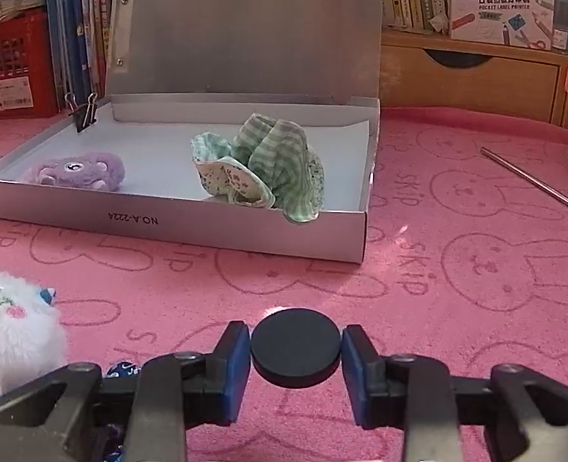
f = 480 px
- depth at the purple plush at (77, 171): 12.8 in
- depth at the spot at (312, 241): 11.1 in
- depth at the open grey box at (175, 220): 11.7 in
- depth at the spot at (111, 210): 12.0 in
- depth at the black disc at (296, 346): 5.0 in
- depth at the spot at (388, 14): 20.8 in
